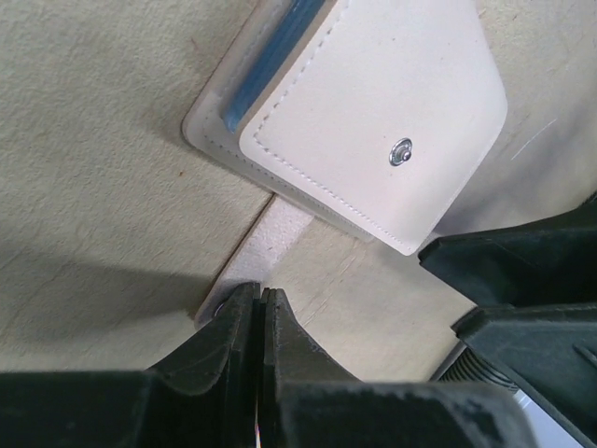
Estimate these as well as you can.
The actual distance between pixel (554, 35) and pixel (343, 237) is close to 12.8cm.
In this image, the depth of pixel (242, 142) is roughly 8.4cm.
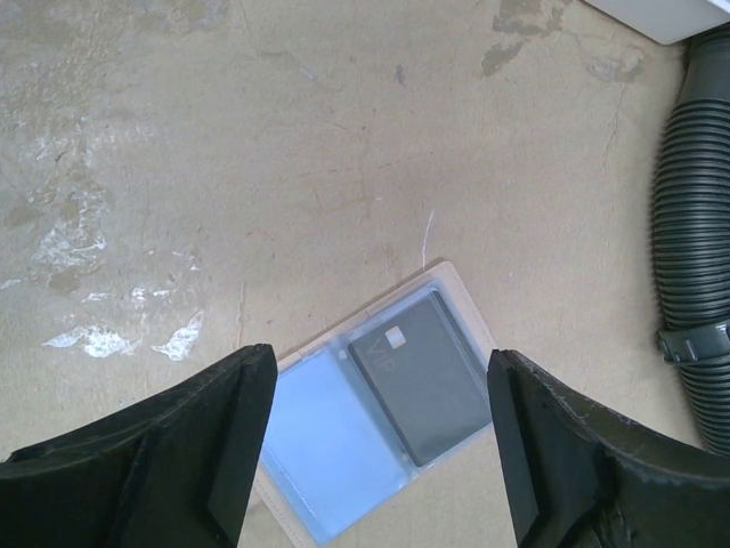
The actual distance between pixel (443, 359) and pixel (424, 322) is close to 2.5cm.
In this image, the depth of pixel (631, 404) is roughly 32.5cm.
